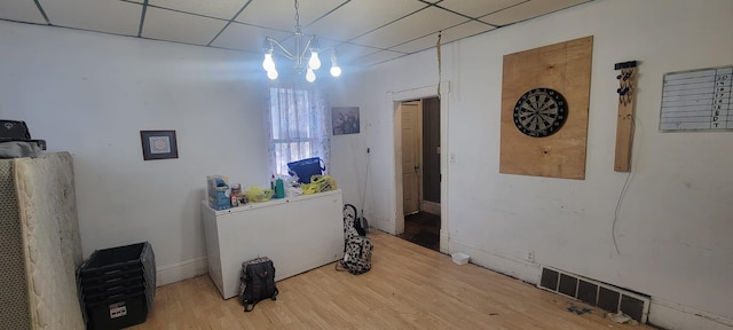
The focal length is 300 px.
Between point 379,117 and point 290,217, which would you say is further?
point 379,117

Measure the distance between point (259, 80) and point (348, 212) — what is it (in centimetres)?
217

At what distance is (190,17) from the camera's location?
242 centimetres

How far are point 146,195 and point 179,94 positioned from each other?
3.49ft

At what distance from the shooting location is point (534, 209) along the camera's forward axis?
2.89m

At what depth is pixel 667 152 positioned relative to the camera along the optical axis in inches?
84.8

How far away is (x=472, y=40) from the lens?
316 cm

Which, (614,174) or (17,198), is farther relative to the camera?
(614,174)

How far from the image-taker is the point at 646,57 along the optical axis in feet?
7.15

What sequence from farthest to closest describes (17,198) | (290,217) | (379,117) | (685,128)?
(379,117), (290,217), (685,128), (17,198)

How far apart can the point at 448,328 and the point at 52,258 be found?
8.33ft

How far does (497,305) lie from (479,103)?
1950 mm

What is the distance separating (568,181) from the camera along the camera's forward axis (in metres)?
2.64

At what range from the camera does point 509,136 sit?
2.98 m

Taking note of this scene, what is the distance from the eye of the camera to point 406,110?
5.02 meters

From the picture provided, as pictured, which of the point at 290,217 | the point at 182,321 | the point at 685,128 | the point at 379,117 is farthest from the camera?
the point at 379,117

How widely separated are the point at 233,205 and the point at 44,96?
1.75 m

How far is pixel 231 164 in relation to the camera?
349cm

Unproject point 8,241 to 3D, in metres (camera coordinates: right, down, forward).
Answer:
(-1.49, 0.32, 1.26)

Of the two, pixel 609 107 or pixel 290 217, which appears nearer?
pixel 609 107

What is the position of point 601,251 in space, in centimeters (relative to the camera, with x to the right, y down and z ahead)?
(197, 72, 252)

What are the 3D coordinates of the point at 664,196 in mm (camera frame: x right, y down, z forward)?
(2173, 229, 2197)

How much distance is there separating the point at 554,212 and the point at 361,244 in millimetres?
1962
